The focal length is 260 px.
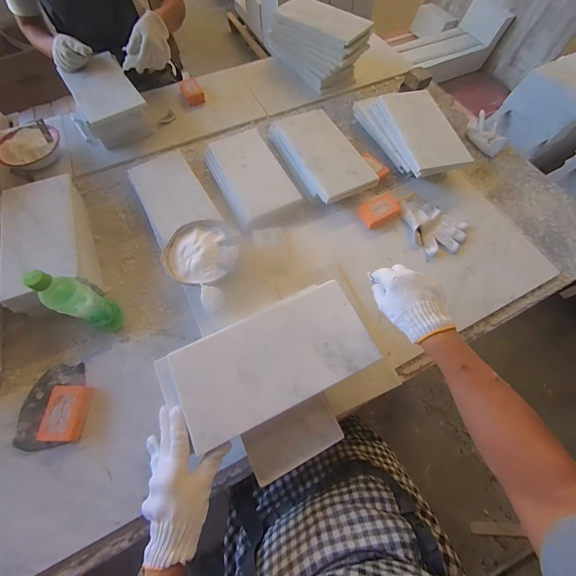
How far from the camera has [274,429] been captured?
0.426m

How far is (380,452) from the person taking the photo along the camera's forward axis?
54.4cm

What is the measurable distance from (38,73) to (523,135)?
2.431 meters

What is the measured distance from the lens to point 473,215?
0.706 m

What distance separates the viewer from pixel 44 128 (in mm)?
698

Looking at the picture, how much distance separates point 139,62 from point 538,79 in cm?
176.0

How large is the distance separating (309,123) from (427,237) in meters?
0.455

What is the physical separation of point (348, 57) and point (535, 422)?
101.6cm

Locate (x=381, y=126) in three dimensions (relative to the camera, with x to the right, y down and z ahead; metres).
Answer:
(0.279, -0.483, 0.787)

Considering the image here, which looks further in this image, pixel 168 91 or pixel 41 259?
pixel 168 91

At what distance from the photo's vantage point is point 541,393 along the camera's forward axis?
1.355 meters

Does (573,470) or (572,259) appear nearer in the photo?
(573,470)

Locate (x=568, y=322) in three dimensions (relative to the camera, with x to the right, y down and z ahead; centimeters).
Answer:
(144.5, 18.0, 136.1)

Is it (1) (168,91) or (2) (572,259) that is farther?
(1) (168,91)

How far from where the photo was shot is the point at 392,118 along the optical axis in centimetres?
75.3

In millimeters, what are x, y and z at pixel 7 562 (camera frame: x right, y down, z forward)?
(-460, 450, 433)

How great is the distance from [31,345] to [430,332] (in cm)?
78.6

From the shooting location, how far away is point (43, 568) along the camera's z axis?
429 millimetres

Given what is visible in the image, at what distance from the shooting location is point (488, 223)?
692 millimetres

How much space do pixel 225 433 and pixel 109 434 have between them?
11.39 inches

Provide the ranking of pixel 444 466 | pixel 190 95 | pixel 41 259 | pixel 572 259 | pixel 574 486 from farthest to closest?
pixel 444 466
pixel 190 95
pixel 572 259
pixel 41 259
pixel 574 486

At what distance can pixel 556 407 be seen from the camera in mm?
1338

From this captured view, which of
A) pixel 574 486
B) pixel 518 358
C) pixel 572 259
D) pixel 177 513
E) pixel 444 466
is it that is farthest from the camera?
pixel 518 358
